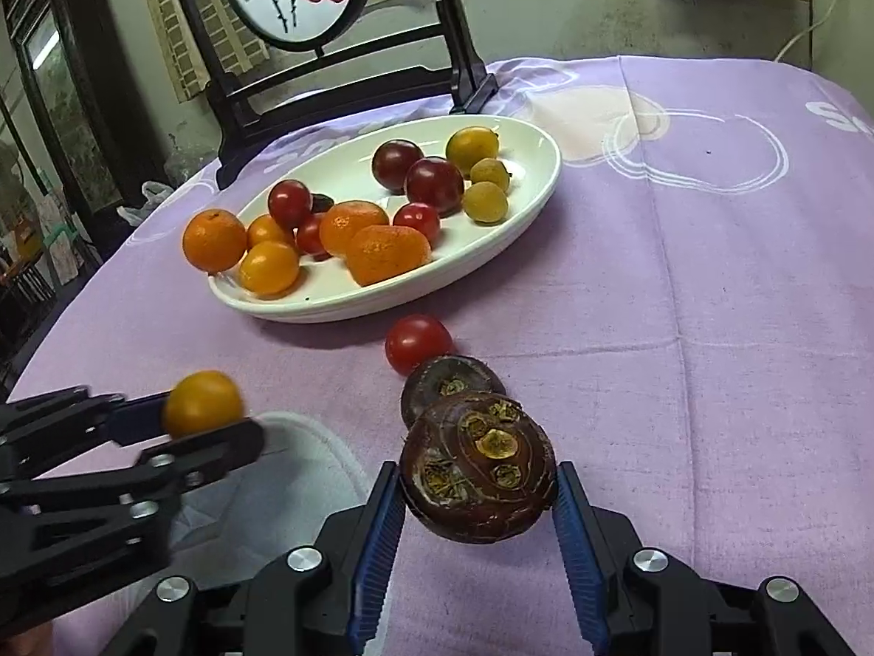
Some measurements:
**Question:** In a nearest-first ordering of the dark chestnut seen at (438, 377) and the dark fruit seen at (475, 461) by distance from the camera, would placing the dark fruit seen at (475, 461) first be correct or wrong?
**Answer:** correct

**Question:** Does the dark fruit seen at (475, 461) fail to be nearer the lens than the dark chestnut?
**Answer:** no

